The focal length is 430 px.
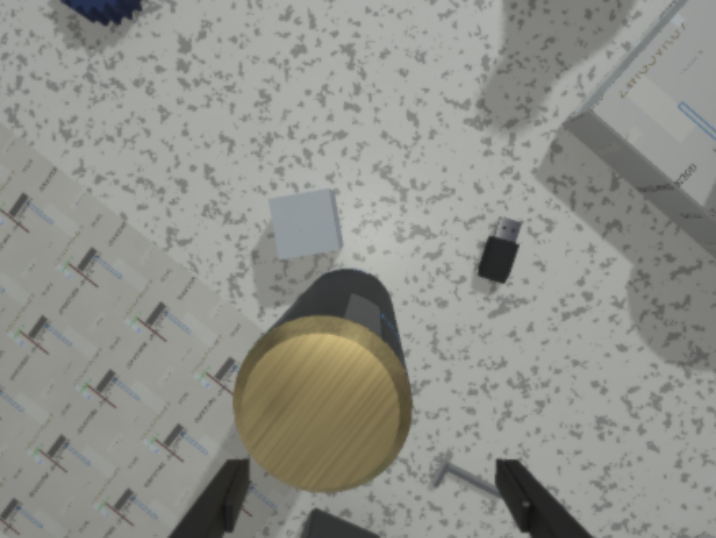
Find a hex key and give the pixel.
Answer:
(462,474)

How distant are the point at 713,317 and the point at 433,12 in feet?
0.766

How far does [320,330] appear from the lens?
0.123m

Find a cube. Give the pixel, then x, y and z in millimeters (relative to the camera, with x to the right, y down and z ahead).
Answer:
[305, 223], at (-27, -23, 221)

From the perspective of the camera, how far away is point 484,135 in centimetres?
24.4

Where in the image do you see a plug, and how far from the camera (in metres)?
(500, 251), 0.242 metres

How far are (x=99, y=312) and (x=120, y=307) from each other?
0.014 meters

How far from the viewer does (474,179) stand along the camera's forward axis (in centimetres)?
24.7

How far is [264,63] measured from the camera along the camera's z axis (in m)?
0.243

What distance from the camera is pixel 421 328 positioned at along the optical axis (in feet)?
0.846

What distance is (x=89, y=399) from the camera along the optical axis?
271mm

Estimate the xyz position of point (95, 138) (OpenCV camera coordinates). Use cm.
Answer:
(-15.6, -7.8, 25.2)

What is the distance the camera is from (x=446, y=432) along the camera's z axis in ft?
0.868

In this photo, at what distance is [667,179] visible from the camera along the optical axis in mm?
214

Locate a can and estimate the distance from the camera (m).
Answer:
[326, 387], 0.125 m

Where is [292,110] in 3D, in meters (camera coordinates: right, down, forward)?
(-0.038, -0.092, 0.246)
